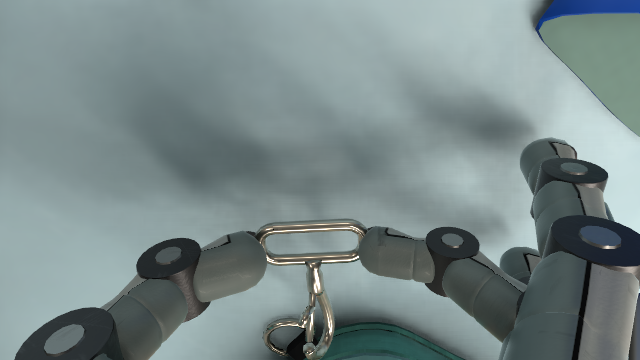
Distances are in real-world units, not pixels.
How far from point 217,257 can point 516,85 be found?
0.323 ft

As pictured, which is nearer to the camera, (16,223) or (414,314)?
(16,223)

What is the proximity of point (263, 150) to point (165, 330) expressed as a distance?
0.189 feet

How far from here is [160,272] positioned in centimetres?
9.3

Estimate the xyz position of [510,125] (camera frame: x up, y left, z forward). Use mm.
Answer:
(17, -59, 117)

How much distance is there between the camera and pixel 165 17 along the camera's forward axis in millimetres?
98

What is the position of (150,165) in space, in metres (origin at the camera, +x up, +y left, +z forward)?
(0.005, 0.055, 0.121)

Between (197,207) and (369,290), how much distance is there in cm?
7.6

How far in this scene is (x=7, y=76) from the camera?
105mm

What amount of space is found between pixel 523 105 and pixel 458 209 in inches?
1.59

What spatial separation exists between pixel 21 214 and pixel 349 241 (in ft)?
0.379

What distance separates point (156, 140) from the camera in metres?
0.117

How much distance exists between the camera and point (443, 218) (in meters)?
0.135

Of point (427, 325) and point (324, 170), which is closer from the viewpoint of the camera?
point (324, 170)

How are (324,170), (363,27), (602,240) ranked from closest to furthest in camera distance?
1. (602,240)
2. (363,27)
3. (324,170)

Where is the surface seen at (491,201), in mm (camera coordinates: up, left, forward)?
(-8, -60, 132)

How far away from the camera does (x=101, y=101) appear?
11.0 centimetres

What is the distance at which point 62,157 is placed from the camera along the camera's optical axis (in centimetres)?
11.9

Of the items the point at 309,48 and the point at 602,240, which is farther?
the point at 309,48

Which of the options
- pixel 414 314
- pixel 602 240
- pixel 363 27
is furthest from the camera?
pixel 414 314

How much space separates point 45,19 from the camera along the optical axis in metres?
0.098

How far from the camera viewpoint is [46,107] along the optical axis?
110mm

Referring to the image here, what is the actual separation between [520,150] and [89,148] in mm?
137
